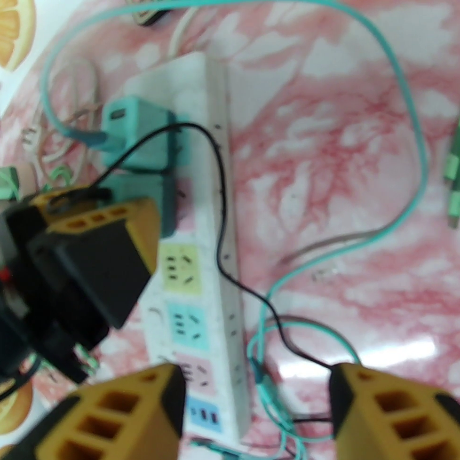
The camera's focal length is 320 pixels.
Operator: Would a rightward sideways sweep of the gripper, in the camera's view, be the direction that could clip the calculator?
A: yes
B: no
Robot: B
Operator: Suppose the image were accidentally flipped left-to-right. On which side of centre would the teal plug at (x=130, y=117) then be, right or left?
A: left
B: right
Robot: B
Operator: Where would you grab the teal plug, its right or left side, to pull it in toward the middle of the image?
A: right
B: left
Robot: A
